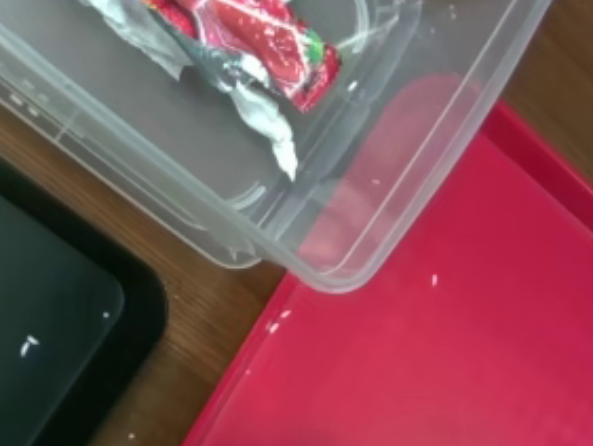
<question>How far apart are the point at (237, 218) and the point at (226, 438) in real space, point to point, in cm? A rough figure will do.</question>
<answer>16</answer>
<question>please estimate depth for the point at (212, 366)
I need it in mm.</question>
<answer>349</answer>
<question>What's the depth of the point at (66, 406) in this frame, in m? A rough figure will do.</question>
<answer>0.31</answer>
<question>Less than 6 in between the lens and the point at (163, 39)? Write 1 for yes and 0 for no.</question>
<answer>0</answer>
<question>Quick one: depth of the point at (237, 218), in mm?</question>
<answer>245</answer>
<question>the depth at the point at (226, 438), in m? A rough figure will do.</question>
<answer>0.35</answer>
